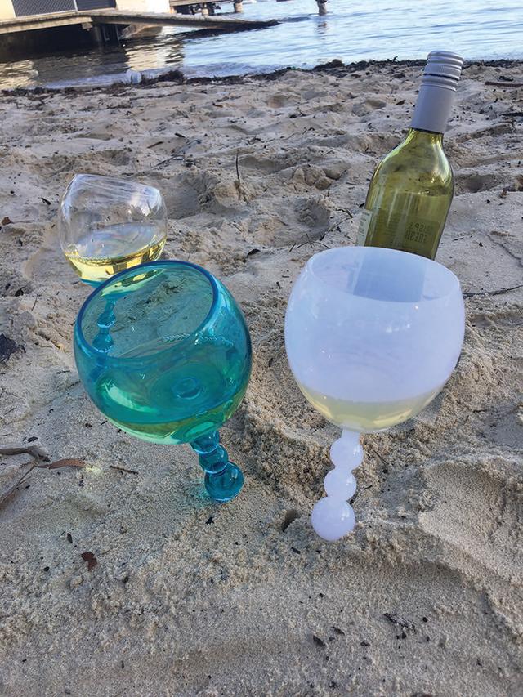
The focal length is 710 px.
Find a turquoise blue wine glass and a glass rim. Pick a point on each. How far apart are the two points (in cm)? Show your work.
Turquoise blue wine glass: at (167, 360), depth ~ 38.9 cm
Glass rim: at (390, 253), depth ~ 40.0 cm
Gap across the image ~ 13.8 cm
Depth gap = 40.0 - 38.9 = 1.1 cm
Total distance = sqrt(gap across the image**2 + depth gap**2) = sqrt(13.8**2 + 1.1**2) = 13.8 cm
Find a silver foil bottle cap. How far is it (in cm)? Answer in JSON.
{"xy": [437, 91], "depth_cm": 47.3}
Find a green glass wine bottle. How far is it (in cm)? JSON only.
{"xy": [415, 172], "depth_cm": 57.1}
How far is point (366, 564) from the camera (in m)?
0.428
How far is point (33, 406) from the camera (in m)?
0.575
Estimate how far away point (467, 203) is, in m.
0.856
